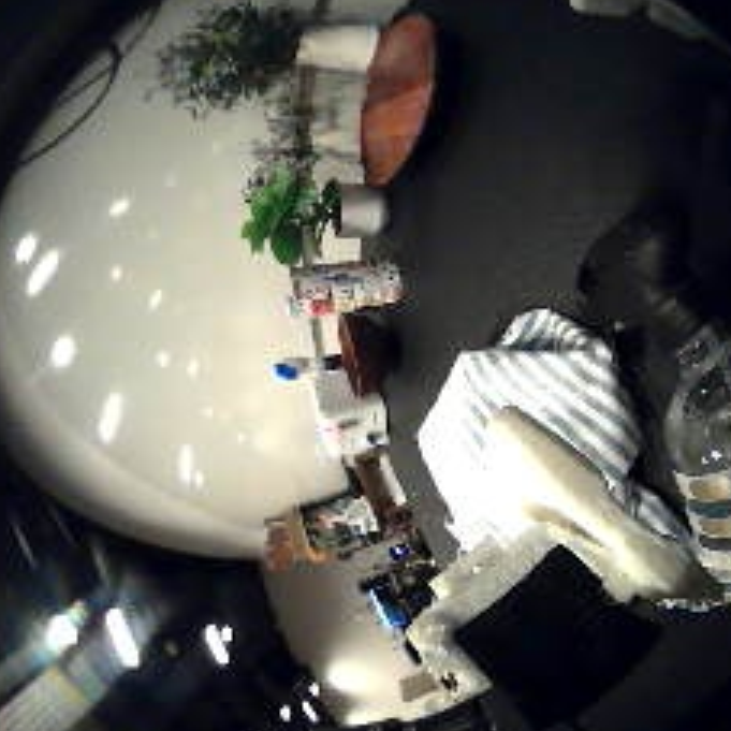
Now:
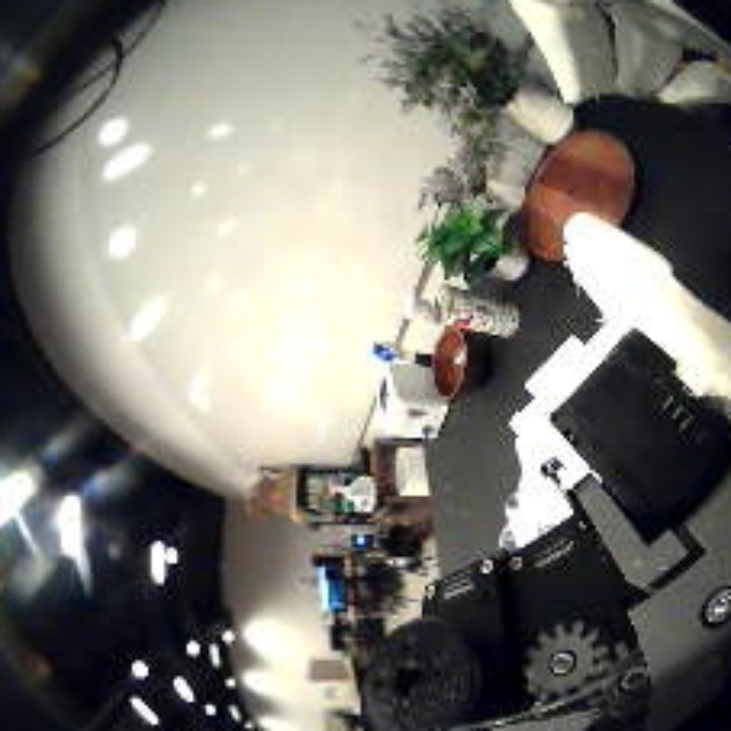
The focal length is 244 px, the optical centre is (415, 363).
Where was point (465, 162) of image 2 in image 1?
[277, 132]
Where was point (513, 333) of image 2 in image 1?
[396, 293]
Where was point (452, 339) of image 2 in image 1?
[345, 330]
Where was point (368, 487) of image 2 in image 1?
[364, 507]
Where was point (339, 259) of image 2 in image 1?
[214, 290]
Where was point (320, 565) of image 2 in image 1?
[368, 589]
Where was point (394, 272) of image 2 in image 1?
[274, 280]
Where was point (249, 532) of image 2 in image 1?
[291, 584]
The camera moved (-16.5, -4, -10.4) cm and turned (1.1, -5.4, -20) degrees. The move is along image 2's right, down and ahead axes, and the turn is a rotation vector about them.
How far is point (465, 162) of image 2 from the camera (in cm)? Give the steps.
In image 1: (277, 132)
Lens distortion: too large to triangulate
Estimated depth: about 40.1 cm
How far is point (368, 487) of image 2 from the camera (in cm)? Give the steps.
In image 1: (364, 507)
Lens distortion: too large to triangulate
Estimated depth: about 143.5 cm
